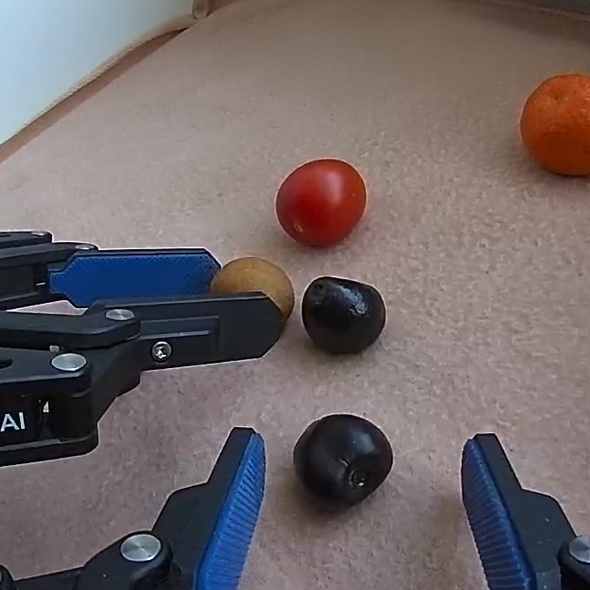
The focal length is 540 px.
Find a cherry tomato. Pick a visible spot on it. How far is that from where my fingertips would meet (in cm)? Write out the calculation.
Where the fingertips would meet: at (361, 457), depth ≈ 12.9 cm
Cherry tomato: at (321, 198), depth ≈ 18.2 cm
Forward = object depth - fingertip depth = 18.2 - 12.9 = 5.3 cm
Right of the fingertips ≈ -1.3 cm
Down from the fingertips ≈ -7.4 cm
Distance = sqrt(forward^2 + right^2 + down^2) = sqrt(5.3^2 + (-1.3)^2 + (-7.4)^2) = 9.2 cm
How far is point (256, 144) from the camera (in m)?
0.244
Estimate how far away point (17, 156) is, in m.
0.304
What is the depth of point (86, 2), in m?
0.309
